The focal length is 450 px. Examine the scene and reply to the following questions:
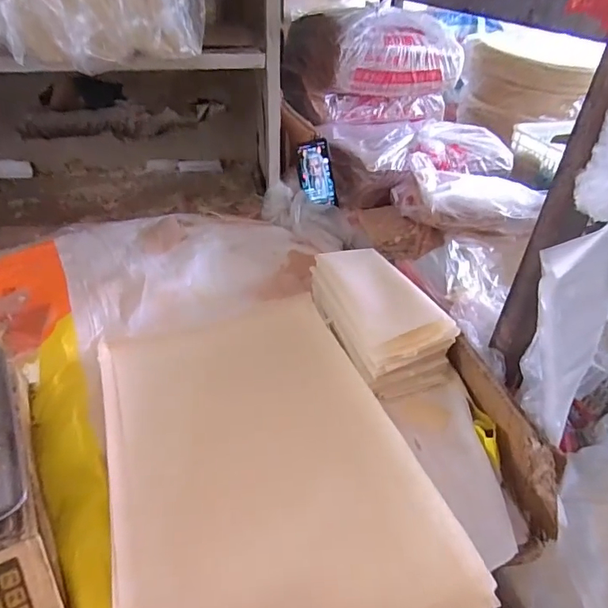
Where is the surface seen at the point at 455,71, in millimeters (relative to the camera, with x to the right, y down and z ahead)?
(421, -645, 1248)

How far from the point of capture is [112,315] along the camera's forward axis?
70.3 centimetres

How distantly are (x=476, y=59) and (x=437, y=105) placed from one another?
0.38m

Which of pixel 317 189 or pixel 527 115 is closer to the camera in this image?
pixel 317 189

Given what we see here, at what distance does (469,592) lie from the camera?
41.8 cm

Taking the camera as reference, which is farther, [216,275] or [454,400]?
[216,275]

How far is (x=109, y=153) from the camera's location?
127.4cm

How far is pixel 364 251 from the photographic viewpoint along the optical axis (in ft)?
2.57

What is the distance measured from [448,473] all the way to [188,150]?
112.3 cm

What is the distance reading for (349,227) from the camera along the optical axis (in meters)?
0.94

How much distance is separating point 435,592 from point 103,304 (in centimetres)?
59.3

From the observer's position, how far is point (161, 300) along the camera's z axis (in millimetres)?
747

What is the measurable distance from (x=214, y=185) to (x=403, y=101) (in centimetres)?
56.5

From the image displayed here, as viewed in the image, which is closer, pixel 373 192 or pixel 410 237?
pixel 410 237

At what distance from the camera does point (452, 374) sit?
65.4cm

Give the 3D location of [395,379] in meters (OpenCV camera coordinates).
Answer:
(0.127, 0.105, 0.626)

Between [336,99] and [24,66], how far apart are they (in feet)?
2.33

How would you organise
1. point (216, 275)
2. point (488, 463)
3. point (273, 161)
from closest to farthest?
point (488, 463) < point (216, 275) < point (273, 161)

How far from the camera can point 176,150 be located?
51.39 inches

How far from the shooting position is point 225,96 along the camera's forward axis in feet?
4.07

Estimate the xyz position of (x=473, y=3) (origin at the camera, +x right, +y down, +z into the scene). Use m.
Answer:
(0.210, -0.372, 0.557)

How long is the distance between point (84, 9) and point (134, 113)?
1.05 m

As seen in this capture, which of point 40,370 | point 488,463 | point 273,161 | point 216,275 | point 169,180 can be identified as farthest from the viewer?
point 169,180
